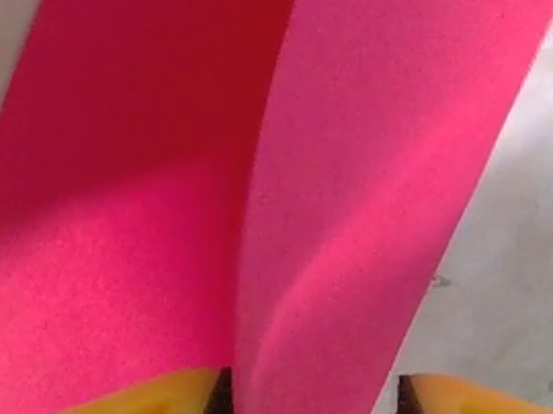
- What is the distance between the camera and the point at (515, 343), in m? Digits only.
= 0.206
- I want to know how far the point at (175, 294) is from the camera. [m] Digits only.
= 0.130
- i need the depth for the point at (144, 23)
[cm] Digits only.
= 10.6
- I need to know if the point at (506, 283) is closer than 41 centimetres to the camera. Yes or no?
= yes
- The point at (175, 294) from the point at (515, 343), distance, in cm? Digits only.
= 10.9
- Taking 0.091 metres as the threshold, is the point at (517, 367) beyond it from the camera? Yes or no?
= yes
